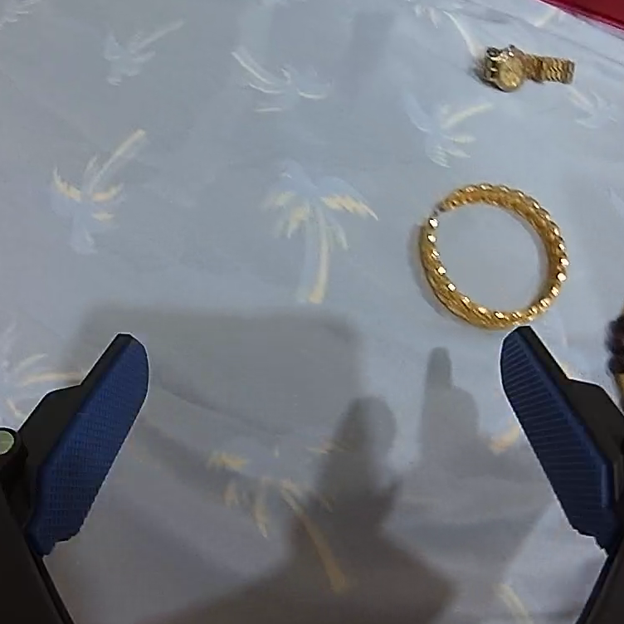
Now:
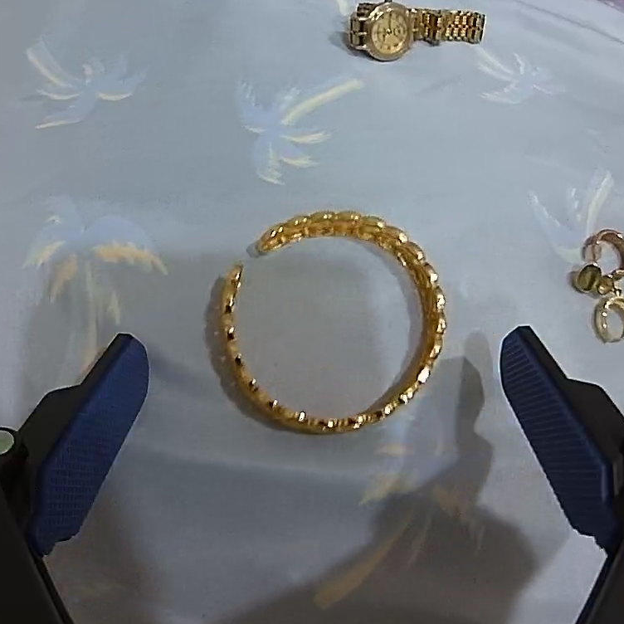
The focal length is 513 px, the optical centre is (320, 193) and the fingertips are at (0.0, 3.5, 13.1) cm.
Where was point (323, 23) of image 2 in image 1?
[459, 59]
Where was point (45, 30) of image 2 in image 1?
[239, 38]
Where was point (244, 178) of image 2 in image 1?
[422, 161]
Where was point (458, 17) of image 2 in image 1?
[556, 63]
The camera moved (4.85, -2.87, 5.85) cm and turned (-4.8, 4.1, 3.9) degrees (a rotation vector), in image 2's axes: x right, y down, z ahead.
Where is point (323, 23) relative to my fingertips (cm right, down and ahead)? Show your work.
Same point in image 1: (459, 59)
Lens distortion: too large to triangulate
Depth by eye ≈ 19.6 cm
Right of the camera ≈ 0.1 cm
Down from the camera ≈ -6.7 cm
From the fingertips = (right, down, depth) - fingertips = (0.1, -6.7, 19.6) - (0.0, 3.5, 13.1) = (0.1, -10.2, 6.5) cm
Between the fingers? no
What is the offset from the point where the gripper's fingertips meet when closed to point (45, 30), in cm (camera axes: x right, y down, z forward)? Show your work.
Same point in image 1: (239, 38)
Lens distortion: too large to triangulate
Depth by eye ≈ 18.2 cm
Right of the camera ≈ -11.4 cm
Down from the camera ≈ -6.7 cm
From the fingertips = (right, down, depth) - fingertips = (-11.4, -6.7, 18.2) - (0.0, 3.5, 13.1) = (-11.4, -10.2, 5.1) cm
Between the fingers? no
